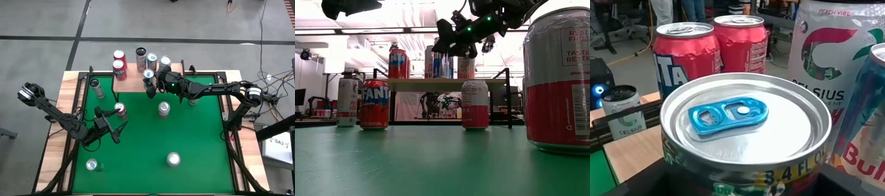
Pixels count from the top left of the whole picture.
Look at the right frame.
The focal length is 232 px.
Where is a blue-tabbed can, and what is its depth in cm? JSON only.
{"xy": [745, 140], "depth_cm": 6.8}
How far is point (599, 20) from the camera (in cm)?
362.5
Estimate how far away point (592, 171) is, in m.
0.432
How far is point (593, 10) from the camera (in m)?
3.689
